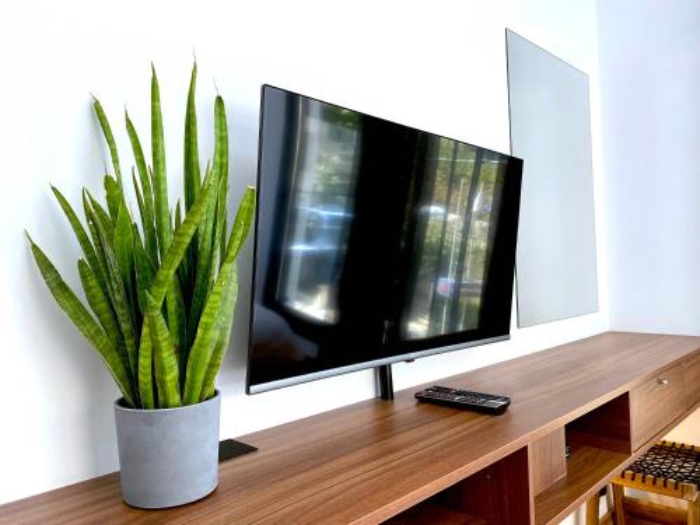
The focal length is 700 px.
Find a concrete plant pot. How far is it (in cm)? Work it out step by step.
Position in the image: (168, 454)
Edges: (122, 494), (220, 405)
Apparent size = √((220 − 122)² + (494 − 405)²) = 132 px
Physical size ≈ 19.0 cm
Depth = focal length × physical size ÷ apparent size = 700 × 19.0 ÷ 132 = 100.8 cm
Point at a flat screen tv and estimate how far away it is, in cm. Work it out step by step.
Position in the image: (373, 242)
Edges: (252, 290), (518, 189)
Apparent size = √((518 − 252)² + (290 − 189)²) = 285 px
Physical size ≈ 55.9 cm
Depth = focal length × physical size ÷ apparent size = 700 × 55.9 ÷ 285 = 137.3 cm
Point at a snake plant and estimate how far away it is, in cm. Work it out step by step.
Position in the image: (158, 266)
Edges: (147, 406), (195, 65)
Apparent size = √((195 − 147)² + (406 − 65)²) = 344 px
Physical size ≈ 50.8 cm
Depth = focal length × physical size ÷ apparent size = 700 × 50.8 ÷ 344 = 103.4 cm
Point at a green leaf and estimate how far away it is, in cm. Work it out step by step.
Position in the image: (214, 305)
Edges: (186, 403), (251, 188)
Apparent size = √((251 − 186)² + (403 − 188)²) = 225 px
Physical size ≈ 32.8 cm
Depth = focal length × physical size ÷ apparent size = 700 × 32.8 ÷ 225 = 102.0 cm
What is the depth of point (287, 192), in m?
1.222
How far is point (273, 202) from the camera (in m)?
1.201
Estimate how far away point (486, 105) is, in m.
1.985
